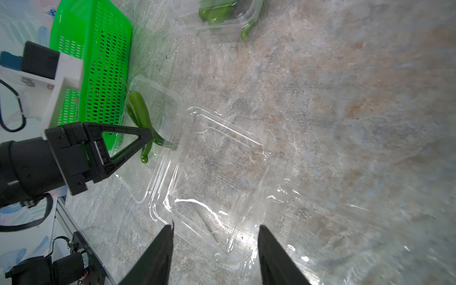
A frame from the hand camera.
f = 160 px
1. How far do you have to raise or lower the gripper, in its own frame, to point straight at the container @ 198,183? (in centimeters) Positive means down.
8
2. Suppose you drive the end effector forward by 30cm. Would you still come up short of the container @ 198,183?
no
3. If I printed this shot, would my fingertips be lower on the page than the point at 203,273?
no
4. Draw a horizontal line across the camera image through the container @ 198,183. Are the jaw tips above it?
no
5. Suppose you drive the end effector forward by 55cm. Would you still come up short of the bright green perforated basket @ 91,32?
no
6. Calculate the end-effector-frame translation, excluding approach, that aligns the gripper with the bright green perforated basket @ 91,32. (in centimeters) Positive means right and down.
[-24, -13]
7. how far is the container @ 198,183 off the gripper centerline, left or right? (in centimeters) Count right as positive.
-3
